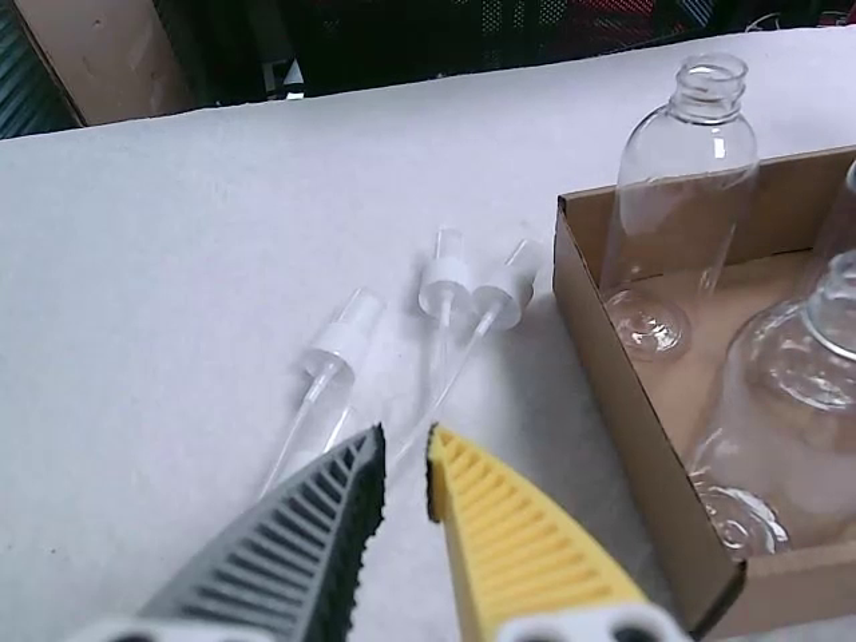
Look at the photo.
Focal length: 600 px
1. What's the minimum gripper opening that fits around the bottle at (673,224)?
1.6 inches.
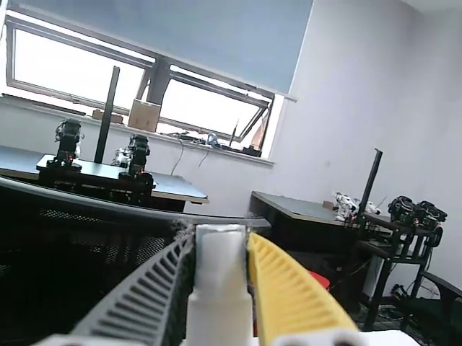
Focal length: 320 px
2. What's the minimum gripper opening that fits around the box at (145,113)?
6.8 inches.
